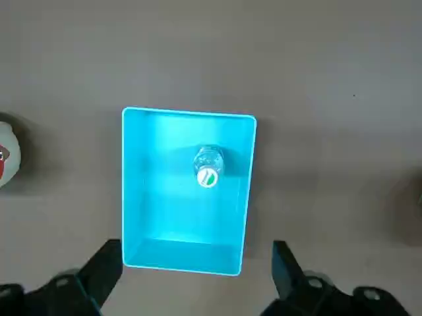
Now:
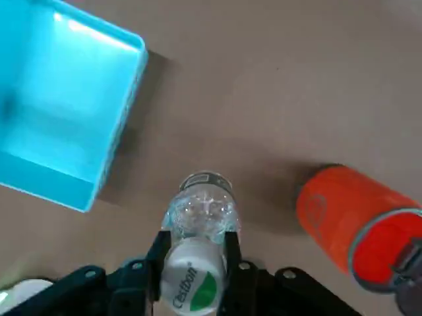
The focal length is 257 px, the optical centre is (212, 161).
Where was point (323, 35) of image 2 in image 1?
[405, 46]
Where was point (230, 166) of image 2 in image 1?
[347, 195]
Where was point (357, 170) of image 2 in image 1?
out of view
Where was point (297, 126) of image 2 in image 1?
[404, 138]
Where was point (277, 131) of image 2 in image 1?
[385, 149]
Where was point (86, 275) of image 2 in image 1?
on the gripper
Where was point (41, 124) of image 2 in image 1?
[174, 207]
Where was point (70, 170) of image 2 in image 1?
[205, 240]
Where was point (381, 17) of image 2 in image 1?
out of view
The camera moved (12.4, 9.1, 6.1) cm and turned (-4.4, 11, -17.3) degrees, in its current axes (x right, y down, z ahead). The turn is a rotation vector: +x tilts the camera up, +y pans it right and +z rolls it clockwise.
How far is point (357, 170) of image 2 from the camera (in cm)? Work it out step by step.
Same point in image 1: out of view, so can't triangulate
Estimated depth ≈ 59.9 cm
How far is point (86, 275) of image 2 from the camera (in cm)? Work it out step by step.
Same point in image 1: it moves with the camera, so can't triangulate
Estimated depth ≈ 10.1 cm
